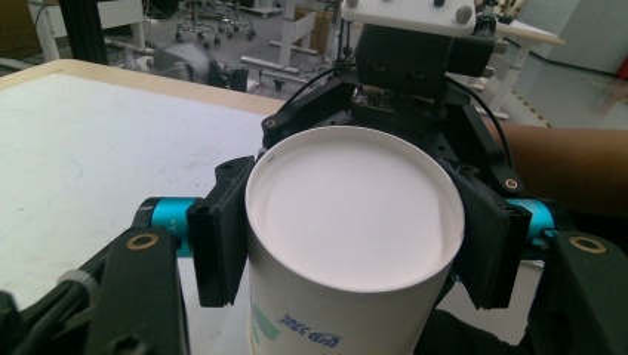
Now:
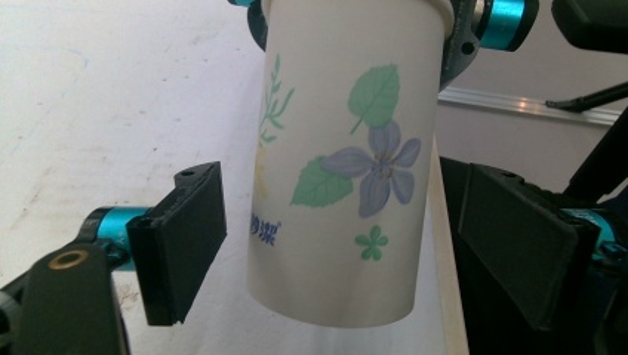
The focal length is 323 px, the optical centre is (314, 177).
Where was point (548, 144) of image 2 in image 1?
hidden
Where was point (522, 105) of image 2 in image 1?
hidden
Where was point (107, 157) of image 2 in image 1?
hidden
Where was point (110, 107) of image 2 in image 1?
[94, 220]
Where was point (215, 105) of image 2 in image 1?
hidden
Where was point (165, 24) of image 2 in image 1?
[165, 146]
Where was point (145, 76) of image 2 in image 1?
[137, 193]
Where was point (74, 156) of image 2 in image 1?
[43, 270]
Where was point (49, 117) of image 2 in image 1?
[27, 224]
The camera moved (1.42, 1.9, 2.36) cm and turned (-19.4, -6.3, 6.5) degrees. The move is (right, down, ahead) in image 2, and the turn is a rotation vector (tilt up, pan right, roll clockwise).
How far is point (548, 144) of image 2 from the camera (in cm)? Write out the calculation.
In image 1: hidden, so can't triangulate
Estimated depth ≈ 99.2 cm
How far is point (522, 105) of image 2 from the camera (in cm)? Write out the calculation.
In image 1: hidden, so can't triangulate
Estimated depth ≈ 109.4 cm
